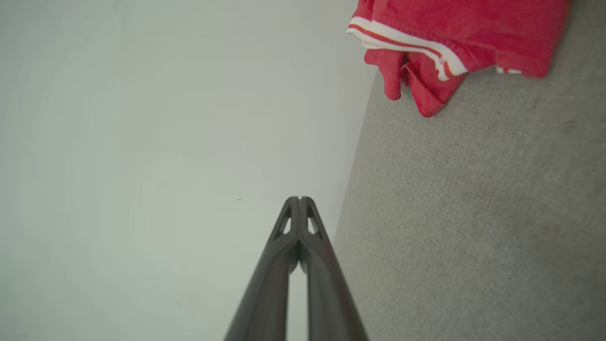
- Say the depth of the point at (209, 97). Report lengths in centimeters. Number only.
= 48.0
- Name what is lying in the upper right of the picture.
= A red cloth item
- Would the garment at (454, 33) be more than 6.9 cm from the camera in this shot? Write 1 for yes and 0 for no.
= 1
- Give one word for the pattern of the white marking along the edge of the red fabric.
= Striped
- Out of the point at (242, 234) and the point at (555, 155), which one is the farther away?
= point at (242, 234)
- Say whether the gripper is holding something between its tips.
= No, the gripper isn't holding anything.
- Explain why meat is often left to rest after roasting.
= Resting lets the juices redistribute, so the meat loses less of them when it is sliced.
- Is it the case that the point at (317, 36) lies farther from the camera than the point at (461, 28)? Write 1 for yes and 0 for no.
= 1
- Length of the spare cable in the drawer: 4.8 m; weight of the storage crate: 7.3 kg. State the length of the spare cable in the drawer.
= The spare cable in the drawer is 4.8 m long.
